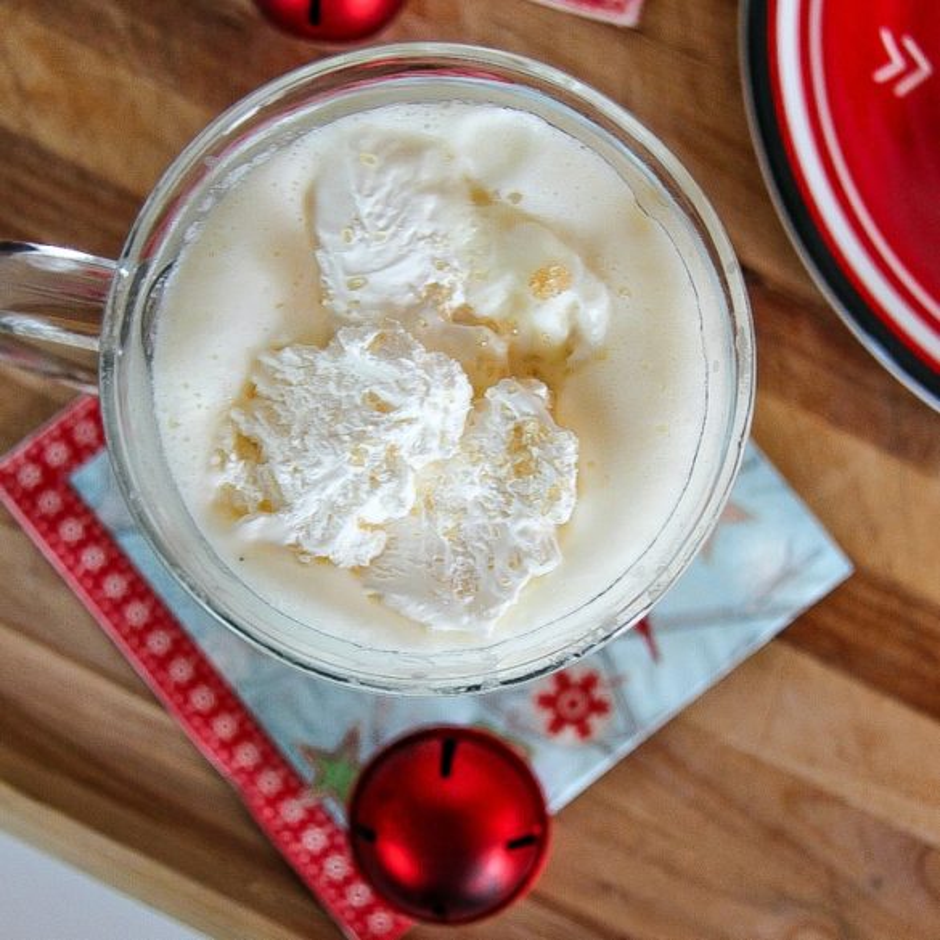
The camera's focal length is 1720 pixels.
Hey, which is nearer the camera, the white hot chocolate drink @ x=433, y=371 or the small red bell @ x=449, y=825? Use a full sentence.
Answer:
Checking the white hot chocolate drink @ x=433, y=371 against the small red bell @ x=449, y=825, the one with less depth is the white hot chocolate drink.
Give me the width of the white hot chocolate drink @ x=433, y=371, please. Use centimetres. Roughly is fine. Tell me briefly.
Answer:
The width of the white hot chocolate drink @ x=433, y=371 is 8cm.
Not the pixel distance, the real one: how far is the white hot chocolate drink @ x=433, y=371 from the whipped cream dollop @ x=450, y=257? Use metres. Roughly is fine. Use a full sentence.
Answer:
Going straight from the white hot chocolate drink @ x=433, y=371 to the whipped cream dollop @ x=450, y=257 covers 0.02m.
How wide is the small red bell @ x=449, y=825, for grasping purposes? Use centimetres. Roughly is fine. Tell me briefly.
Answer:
The estimated width of the small red bell @ x=449, y=825 is 4cm.
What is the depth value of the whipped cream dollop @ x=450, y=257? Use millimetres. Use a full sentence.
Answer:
The camera is separated from the whipped cream dollop @ x=450, y=257 by 256mm.
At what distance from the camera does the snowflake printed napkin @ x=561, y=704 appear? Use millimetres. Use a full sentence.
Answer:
From the viewpoint of this photo, the snowflake printed napkin @ x=561, y=704 is 317mm away.
